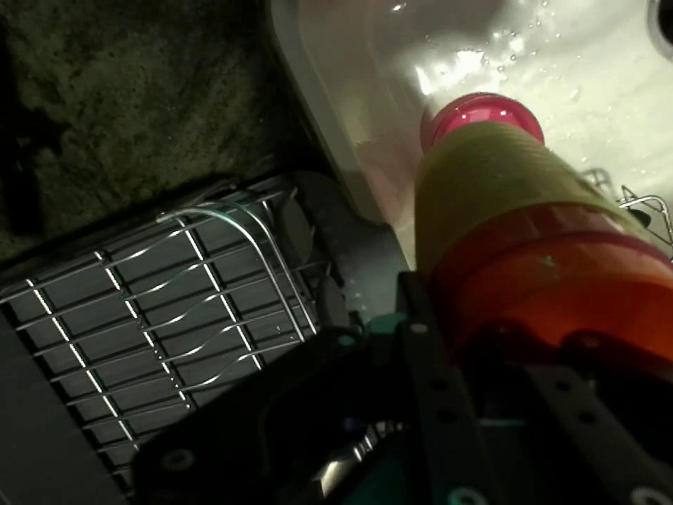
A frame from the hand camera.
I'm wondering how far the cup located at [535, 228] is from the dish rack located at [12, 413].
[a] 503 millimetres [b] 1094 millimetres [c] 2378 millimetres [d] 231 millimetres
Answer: [a] 503 millimetres
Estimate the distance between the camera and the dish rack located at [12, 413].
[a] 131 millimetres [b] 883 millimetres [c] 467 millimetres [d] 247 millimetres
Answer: [c] 467 millimetres
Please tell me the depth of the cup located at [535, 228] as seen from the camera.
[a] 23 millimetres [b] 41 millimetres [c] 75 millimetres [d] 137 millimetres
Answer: [d] 137 millimetres
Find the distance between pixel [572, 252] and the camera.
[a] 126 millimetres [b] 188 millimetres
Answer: [a] 126 millimetres
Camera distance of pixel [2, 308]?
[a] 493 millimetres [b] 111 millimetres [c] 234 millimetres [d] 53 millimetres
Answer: [a] 493 millimetres
